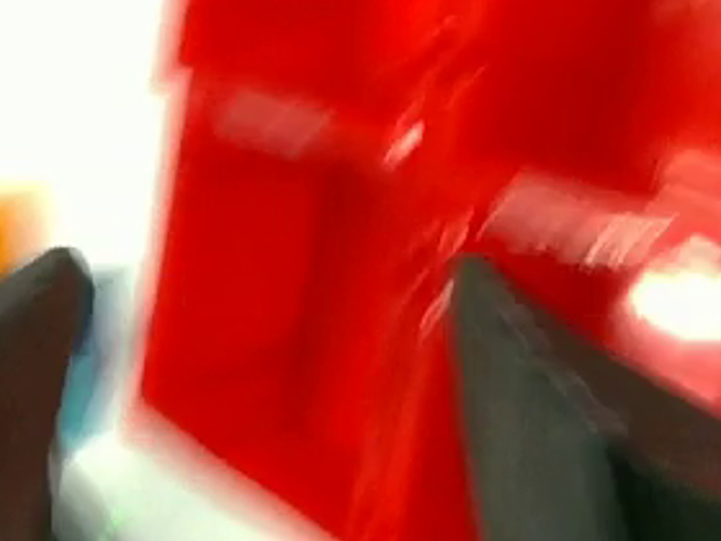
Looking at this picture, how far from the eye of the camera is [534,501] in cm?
9.7

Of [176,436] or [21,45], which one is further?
[21,45]

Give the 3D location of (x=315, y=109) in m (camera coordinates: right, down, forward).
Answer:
(-0.014, -0.050, 0.311)

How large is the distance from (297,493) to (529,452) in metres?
0.317

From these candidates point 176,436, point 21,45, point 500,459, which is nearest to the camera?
point 500,459

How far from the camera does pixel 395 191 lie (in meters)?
0.400

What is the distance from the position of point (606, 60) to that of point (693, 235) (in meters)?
0.084

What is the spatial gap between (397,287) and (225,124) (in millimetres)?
102

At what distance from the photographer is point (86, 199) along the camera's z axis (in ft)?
1.776

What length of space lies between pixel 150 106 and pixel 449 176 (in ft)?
0.837

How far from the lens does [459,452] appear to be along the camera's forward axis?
1.073ft

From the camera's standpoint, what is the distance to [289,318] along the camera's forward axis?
43.5cm

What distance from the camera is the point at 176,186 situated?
1.204 ft

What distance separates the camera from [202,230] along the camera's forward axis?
0.380 m

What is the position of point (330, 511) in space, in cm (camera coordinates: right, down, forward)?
(-1.2, 9.0, 39.7)

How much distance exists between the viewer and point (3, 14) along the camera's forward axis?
57.3 cm

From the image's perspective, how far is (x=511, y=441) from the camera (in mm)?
107

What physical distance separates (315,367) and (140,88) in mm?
169

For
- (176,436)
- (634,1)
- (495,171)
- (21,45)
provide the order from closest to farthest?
(495,171) < (634,1) < (176,436) < (21,45)

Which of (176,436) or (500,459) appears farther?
(176,436)

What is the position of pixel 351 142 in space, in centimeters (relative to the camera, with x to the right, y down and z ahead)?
(-0.3, -3.9, 30.4)

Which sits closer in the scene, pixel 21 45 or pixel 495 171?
pixel 495 171

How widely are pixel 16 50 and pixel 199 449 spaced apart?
0.926 feet
